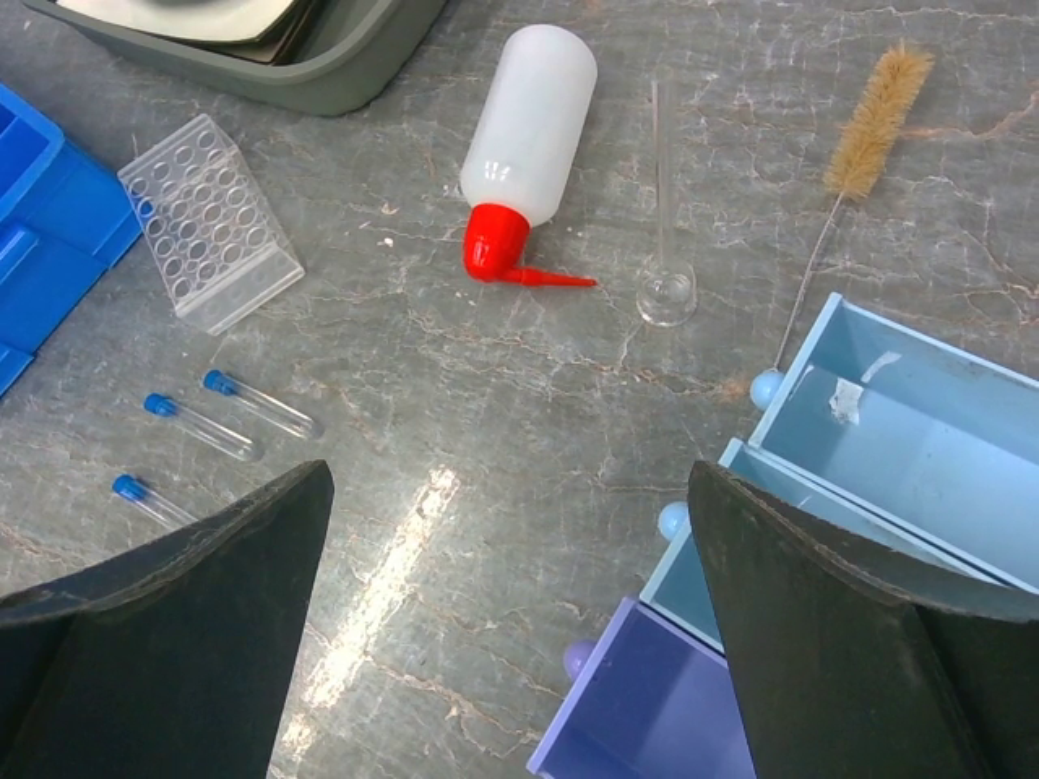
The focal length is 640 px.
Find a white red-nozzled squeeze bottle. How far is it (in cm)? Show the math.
Pixel: (523, 154)
Edge pixels: (466, 155), (574, 156)
Apparent size = √((574 − 466)² + (156 − 155)²) = 108 px
Actual size ≈ 6.1 cm
Distance = focal length × actual size ÷ apparent size = 640 × 6.1 ÷ 108 = 36.1 cm
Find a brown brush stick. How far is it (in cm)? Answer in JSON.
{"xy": [869, 122], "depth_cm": 33.8}
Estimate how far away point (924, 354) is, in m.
0.257
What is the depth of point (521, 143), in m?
0.344
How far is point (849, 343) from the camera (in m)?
0.283
